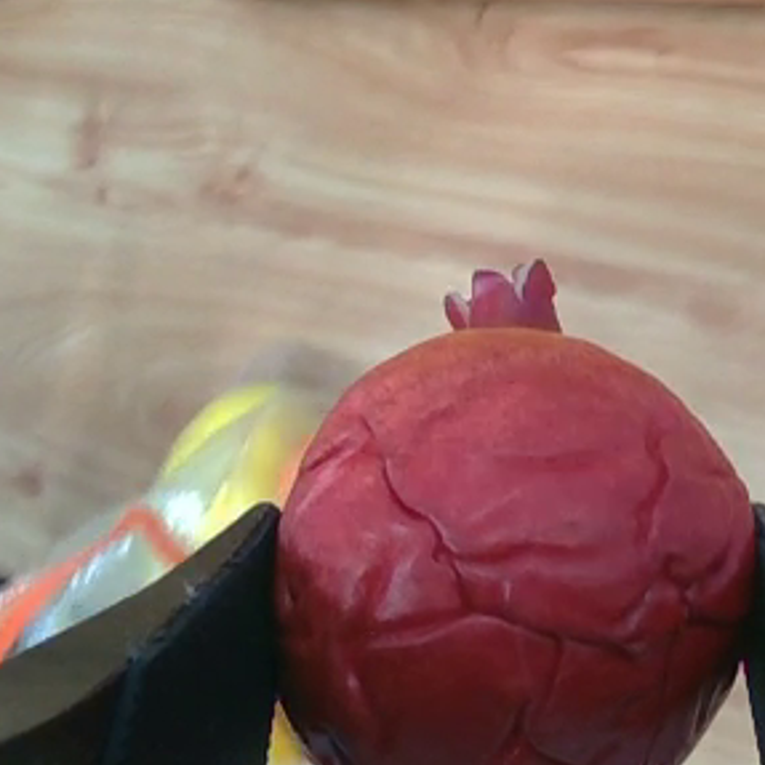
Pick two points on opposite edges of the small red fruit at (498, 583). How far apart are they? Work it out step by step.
Actual size: about 6.0 cm
Edge pixels: (331, 416), (678, 763)
Apparent size = sqrt((678 - 331)^2 + (763 - 416)^2) = 491 px
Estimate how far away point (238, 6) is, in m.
0.486
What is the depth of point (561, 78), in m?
0.432
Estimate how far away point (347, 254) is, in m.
0.451
